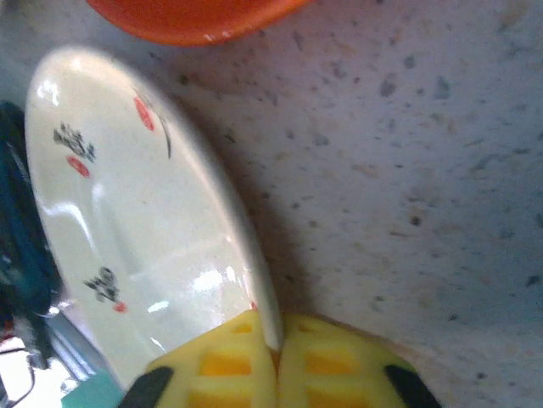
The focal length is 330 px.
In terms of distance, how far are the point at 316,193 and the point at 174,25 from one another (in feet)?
0.16

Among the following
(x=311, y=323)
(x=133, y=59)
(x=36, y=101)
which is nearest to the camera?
(x=311, y=323)

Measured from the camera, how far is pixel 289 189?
86mm

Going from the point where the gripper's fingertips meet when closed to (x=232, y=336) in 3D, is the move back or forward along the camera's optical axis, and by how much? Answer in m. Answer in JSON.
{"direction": "back", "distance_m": 0.018}

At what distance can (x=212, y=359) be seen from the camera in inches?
2.73

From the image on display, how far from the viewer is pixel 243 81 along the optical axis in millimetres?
86

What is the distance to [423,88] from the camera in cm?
6.1

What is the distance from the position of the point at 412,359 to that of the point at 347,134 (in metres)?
0.06

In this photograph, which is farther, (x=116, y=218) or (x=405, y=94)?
(x=116, y=218)

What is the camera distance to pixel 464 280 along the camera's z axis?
66 millimetres

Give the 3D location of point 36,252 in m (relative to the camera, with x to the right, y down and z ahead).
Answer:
(-0.159, 0.031, 0.221)

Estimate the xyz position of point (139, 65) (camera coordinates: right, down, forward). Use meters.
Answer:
(-0.045, -0.048, 0.111)

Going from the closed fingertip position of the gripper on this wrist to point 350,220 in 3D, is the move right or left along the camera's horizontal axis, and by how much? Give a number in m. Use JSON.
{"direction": "right", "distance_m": 0.017}

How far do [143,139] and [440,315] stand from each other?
101 millimetres

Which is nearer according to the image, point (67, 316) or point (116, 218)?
point (116, 218)

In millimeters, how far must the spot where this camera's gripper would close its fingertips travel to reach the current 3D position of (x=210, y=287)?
33

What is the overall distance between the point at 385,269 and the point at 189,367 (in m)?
0.05

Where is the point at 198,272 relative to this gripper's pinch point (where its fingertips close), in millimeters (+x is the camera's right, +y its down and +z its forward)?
(-28, -12, 25)

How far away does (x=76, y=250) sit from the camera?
17.5cm

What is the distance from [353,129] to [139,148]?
0.255 ft

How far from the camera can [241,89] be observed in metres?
0.09

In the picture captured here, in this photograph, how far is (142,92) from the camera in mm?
100

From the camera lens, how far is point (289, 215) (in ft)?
0.29

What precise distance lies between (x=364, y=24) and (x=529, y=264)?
5.4cm

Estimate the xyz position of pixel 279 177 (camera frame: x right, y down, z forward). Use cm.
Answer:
(0.2, -0.8, 8.8)

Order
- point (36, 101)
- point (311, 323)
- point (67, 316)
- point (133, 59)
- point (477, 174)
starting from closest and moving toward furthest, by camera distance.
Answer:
1. point (477, 174)
2. point (311, 323)
3. point (133, 59)
4. point (36, 101)
5. point (67, 316)

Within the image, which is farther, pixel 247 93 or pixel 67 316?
pixel 67 316
